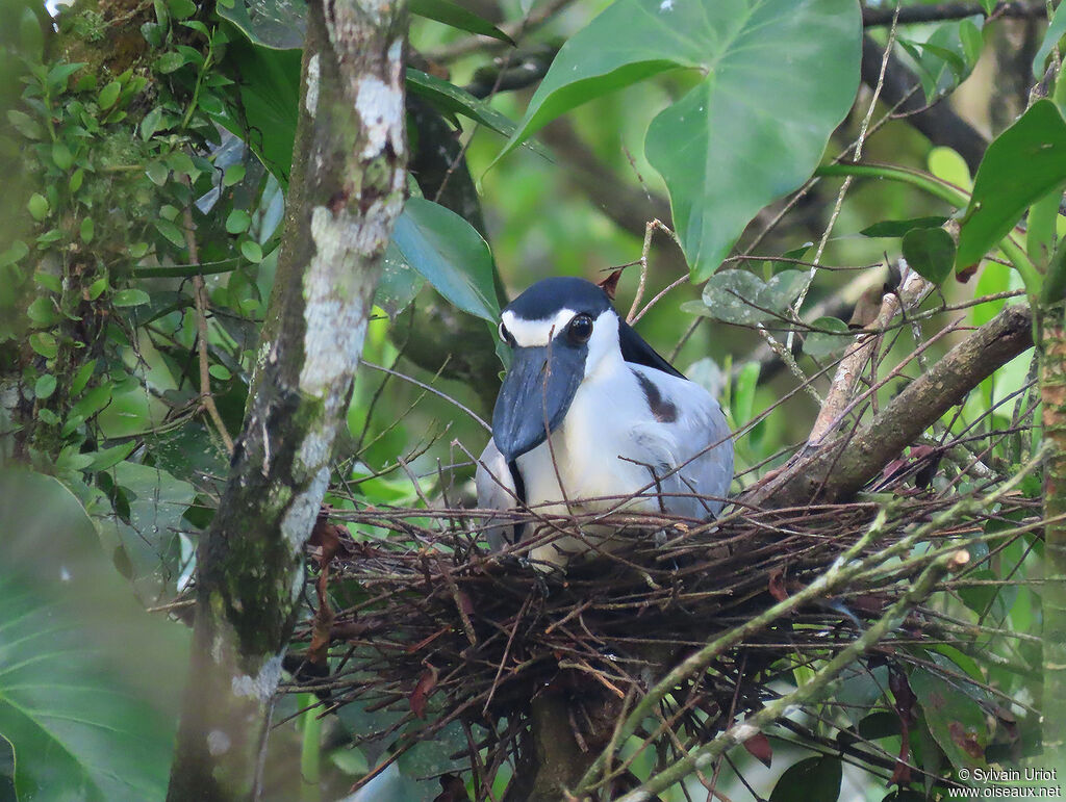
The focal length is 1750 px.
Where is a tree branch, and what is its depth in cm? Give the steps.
Position in the image: (898, 417)
Edge pixels: (754, 505), (1031, 319)
Size in the image = sqrt((1031 - 754)**2 + (505 - 319)**2) = 334 px
True size ~ 21.4 cm
Distance from the camera = focal length * true size / size in the image = 1750 * 21.4 / 334 = 112.1 cm
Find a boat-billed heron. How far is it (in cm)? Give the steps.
Position in the image: (595, 423)
Edge pixels: (508, 306), (694, 521)
Size in the image = sqrt((694 - 508)**2 + (521 - 306)**2) = 284 px
True size ~ 21.2 cm
Distance from the camera = focal length * true size / size in the image = 1750 * 21.2 / 284 = 130.6 cm
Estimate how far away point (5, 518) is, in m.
1.129
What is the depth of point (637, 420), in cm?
129.8
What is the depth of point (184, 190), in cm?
135.2
